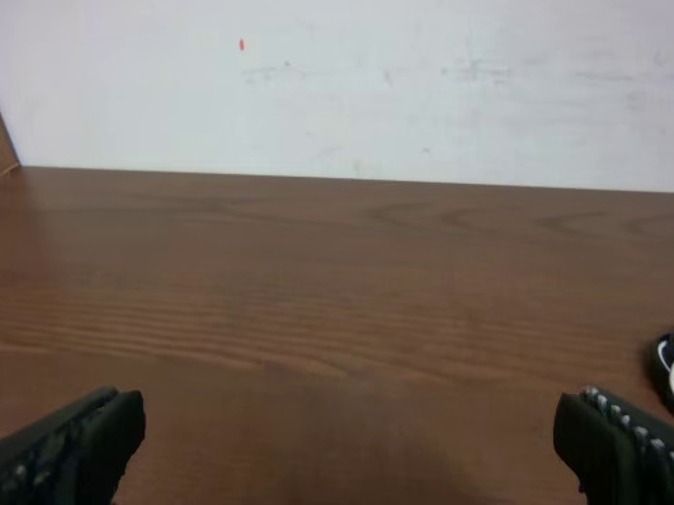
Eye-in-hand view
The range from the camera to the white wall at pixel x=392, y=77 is 53.6 centimetres.
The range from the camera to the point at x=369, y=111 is 55.9 centimetres.
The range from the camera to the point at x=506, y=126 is 54.8 centimetres.
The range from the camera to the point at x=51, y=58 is 57.5 centimetres.
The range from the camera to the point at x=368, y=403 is 29.9 centimetres.
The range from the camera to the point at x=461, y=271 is 42.6 centimetres.
